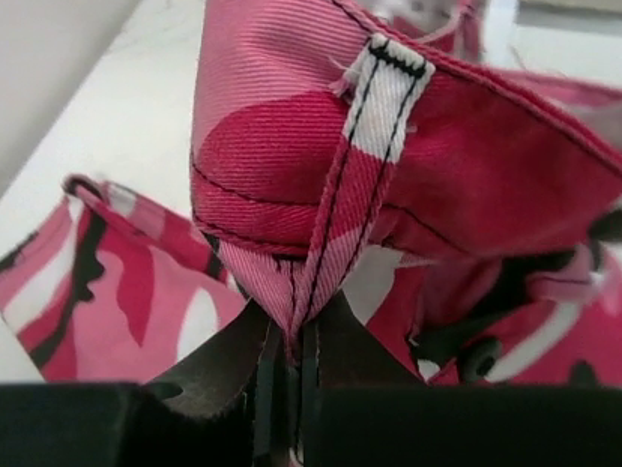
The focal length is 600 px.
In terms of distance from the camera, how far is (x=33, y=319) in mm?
618

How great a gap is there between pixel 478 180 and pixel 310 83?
3.9 cm

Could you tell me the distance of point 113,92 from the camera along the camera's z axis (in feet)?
2.469

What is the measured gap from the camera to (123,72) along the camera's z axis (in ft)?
2.506

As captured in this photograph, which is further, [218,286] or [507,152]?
[218,286]

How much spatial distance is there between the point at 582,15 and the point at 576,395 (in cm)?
64.8

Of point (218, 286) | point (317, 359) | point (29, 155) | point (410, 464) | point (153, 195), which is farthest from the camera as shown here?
point (29, 155)

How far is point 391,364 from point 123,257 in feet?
1.824

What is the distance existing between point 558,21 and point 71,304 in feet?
1.873

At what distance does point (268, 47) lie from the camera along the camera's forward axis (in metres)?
0.093

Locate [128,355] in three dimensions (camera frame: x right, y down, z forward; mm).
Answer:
(-166, 111, 551)

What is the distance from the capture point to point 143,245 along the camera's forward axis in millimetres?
604

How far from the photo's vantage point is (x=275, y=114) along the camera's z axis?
0.301ft

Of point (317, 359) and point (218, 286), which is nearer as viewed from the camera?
point (317, 359)

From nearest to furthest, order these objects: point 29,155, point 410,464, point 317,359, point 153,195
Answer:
1. point 410,464
2. point 317,359
3. point 153,195
4. point 29,155

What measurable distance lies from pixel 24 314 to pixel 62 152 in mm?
211

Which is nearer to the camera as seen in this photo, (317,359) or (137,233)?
(317,359)

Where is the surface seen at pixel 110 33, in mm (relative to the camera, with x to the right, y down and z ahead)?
(-272, -271, 795)

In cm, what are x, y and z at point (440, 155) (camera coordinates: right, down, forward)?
(2.3, -1.4, 10.4)

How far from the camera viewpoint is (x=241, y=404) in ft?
0.227

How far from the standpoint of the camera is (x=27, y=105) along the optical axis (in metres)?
0.735

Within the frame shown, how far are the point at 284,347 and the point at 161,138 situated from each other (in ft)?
2.049

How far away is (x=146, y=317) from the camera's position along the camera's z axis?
0.566 metres
